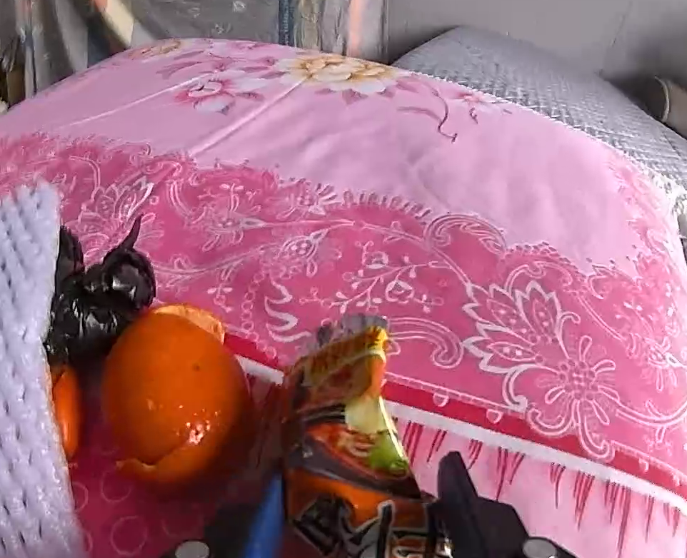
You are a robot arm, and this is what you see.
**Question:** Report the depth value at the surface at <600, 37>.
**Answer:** about 130.6cm

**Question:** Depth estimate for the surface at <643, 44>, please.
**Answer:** about 123.5cm

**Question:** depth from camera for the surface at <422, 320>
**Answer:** about 18.3cm

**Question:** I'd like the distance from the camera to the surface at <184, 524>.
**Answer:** about 11.7cm

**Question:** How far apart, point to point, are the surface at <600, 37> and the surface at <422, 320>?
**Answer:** about 177.5cm

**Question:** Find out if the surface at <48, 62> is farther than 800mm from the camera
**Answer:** yes

